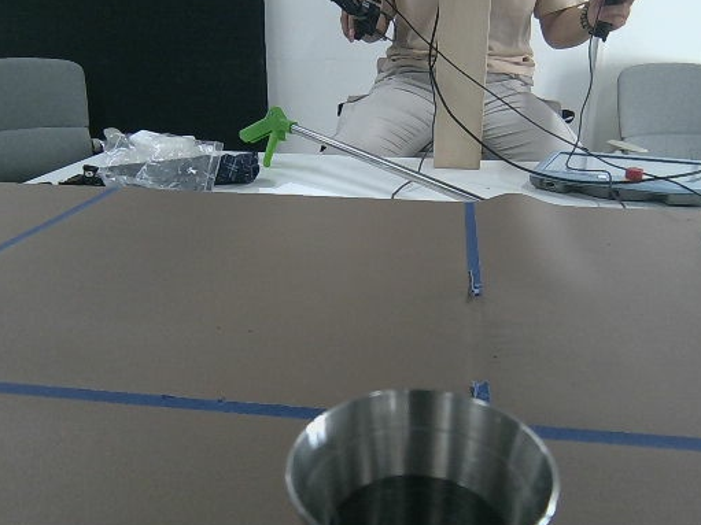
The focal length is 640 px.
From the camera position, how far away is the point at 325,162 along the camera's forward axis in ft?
4.320

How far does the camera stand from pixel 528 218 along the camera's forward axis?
2.047 feet

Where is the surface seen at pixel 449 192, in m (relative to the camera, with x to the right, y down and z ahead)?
(0.151, -0.107, 0.969)

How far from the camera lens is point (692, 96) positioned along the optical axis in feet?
7.412

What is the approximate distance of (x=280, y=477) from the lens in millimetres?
283

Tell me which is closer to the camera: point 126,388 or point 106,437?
point 106,437

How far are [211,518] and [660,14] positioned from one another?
101.01 inches

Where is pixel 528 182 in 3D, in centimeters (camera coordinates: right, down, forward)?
(32.8, -14.6, 116.4)

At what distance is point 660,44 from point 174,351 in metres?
2.472

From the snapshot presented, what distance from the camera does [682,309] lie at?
0.434m

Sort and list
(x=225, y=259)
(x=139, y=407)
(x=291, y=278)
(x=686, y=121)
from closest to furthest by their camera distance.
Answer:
(x=139, y=407) < (x=291, y=278) < (x=225, y=259) < (x=686, y=121)

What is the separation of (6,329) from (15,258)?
13.7cm

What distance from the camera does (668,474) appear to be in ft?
0.915

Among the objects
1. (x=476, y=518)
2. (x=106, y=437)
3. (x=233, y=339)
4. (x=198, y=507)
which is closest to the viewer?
(x=476, y=518)

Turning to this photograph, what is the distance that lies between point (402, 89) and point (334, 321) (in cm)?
124.4

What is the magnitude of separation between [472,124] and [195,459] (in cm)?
104.5

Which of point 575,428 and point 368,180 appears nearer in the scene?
point 575,428

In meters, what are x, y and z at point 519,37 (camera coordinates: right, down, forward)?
(0.434, -0.580, 1.631)

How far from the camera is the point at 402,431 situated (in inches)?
5.23

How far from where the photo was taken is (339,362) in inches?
14.71

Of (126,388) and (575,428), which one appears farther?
(126,388)

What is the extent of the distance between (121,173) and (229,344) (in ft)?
2.193

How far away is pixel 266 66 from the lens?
2495 mm
